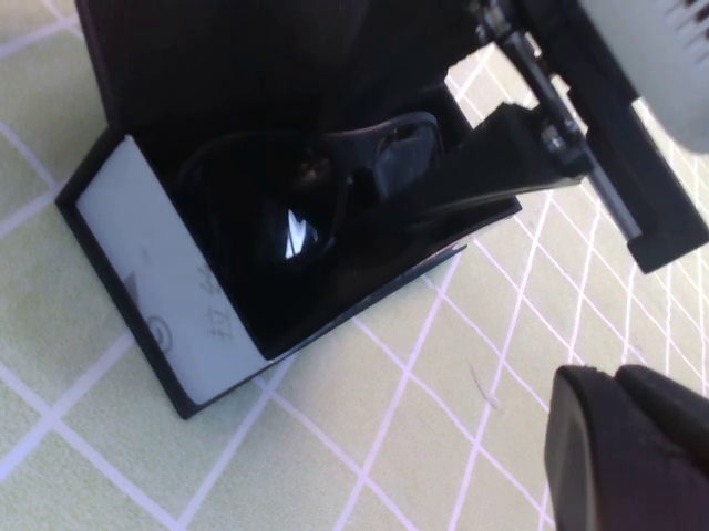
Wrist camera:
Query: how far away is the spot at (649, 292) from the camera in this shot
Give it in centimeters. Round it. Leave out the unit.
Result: 41
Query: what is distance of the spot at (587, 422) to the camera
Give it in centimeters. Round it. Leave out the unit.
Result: 9
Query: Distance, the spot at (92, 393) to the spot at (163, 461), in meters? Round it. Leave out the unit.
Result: 0.02
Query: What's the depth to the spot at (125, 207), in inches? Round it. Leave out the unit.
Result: 6
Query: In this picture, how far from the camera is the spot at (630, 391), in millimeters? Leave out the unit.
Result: 98
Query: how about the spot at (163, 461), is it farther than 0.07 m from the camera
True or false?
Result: True.
